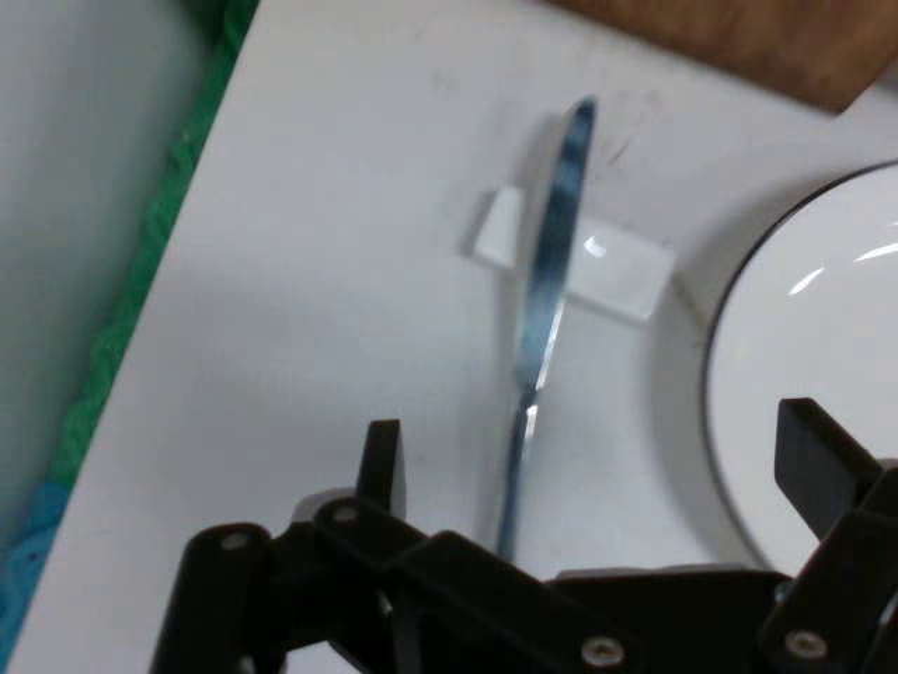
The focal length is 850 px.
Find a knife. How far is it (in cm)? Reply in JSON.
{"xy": [547, 280], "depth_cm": 32.6}
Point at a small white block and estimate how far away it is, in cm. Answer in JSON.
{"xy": [626, 274], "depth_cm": 32.2}
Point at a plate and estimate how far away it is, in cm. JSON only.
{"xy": [814, 351], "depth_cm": 32.0}
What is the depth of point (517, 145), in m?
0.352
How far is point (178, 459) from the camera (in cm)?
34.2
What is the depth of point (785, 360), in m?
0.317
